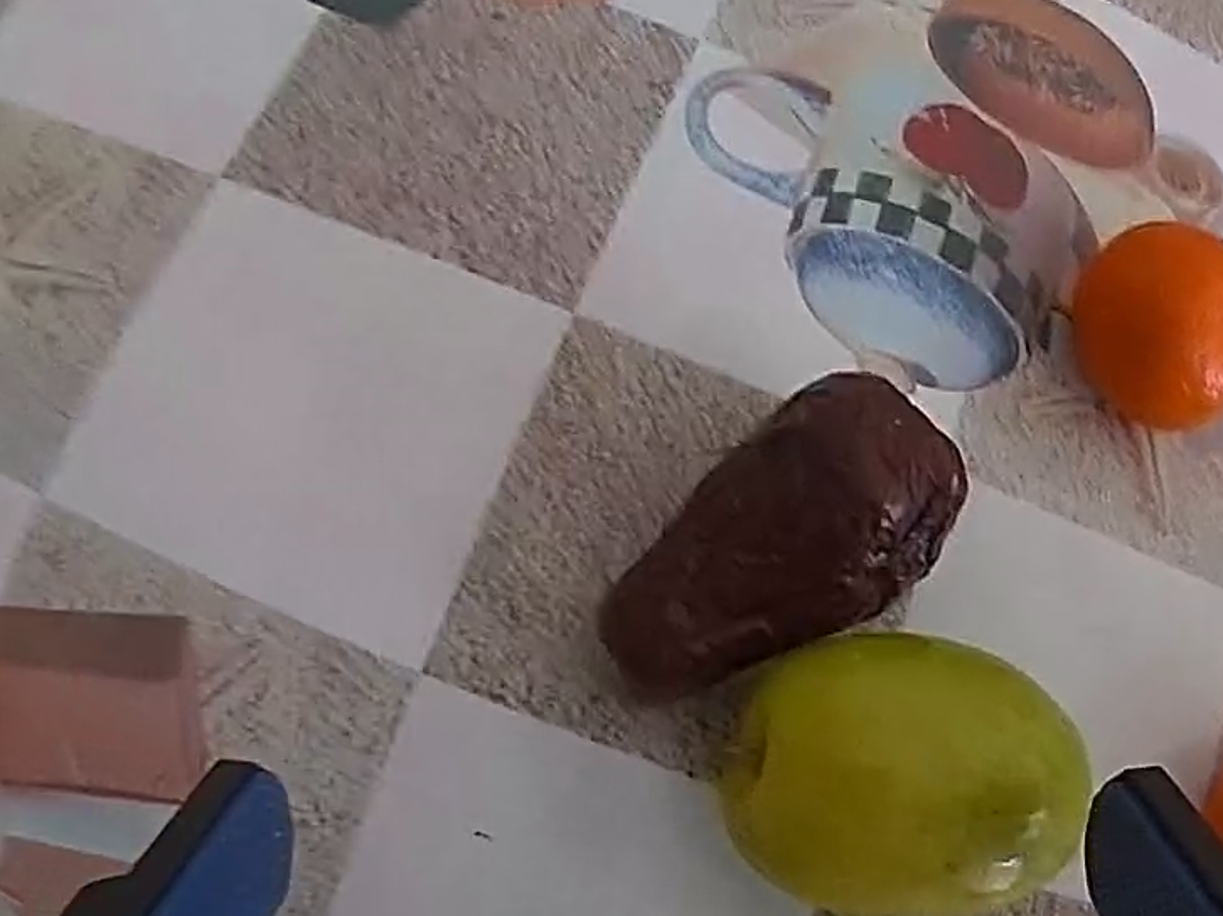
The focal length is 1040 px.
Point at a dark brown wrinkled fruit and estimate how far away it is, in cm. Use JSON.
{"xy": [785, 531], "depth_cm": 13.8}
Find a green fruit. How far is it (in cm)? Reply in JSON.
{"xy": [900, 777], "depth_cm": 12.1}
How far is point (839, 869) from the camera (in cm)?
12.2
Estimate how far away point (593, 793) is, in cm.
14.7
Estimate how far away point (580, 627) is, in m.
0.155
